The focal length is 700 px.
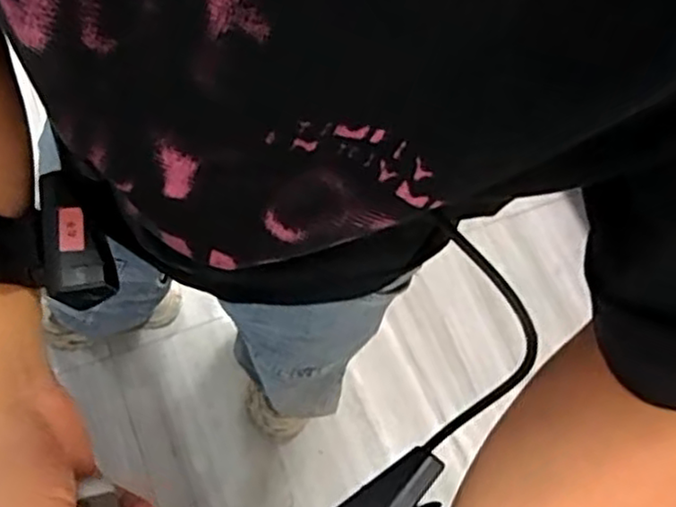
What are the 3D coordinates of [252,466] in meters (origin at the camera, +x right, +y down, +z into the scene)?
(-0.162, 0.394, 1.308)

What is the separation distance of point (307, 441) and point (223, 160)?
43.74 inches

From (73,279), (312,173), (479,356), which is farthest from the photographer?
(479,356)

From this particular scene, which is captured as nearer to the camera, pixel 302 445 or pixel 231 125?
pixel 231 125

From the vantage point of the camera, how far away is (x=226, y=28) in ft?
0.803

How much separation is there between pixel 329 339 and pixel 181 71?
0.456 m

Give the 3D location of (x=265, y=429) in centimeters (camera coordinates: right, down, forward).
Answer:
(-13.4, 31.7, 127.6)

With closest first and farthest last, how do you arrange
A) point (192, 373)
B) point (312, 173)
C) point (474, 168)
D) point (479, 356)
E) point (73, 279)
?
1. point (474, 168)
2. point (312, 173)
3. point (73, 279)
4. point (192, 373)
5. point (479, 356)

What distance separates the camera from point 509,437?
34.7 cm

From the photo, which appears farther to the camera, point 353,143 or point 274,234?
point 274,234

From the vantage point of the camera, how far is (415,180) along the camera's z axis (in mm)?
278

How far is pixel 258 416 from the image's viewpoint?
1.265 m

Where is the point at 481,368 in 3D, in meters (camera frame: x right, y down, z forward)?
(0.263, 0.218, 1.424)

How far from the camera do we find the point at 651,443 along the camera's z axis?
1.011 ft

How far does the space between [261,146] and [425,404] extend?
1.144m

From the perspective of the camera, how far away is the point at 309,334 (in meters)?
0.670

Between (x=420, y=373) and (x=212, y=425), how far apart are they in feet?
1.334

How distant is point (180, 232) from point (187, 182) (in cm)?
3.5

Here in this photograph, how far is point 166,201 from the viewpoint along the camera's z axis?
0.329m

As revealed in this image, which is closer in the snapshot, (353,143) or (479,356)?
(353,143)

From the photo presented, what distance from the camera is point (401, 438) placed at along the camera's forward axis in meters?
1.350

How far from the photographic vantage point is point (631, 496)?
0.307 meters

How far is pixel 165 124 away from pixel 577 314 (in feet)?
4.391
